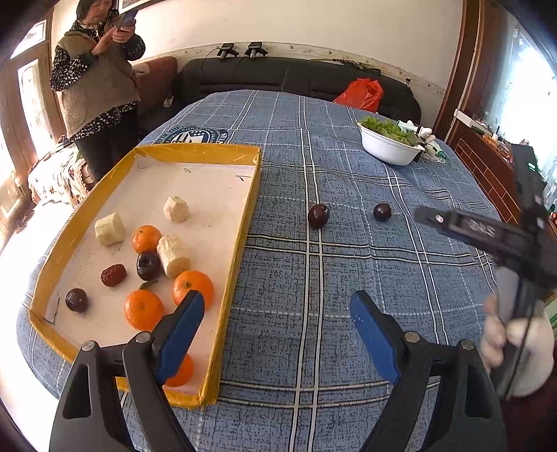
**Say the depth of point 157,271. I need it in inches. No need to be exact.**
7 in

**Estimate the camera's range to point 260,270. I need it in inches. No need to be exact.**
8 in

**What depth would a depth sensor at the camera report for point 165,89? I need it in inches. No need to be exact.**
47 in

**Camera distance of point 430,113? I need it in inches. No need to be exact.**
49 in

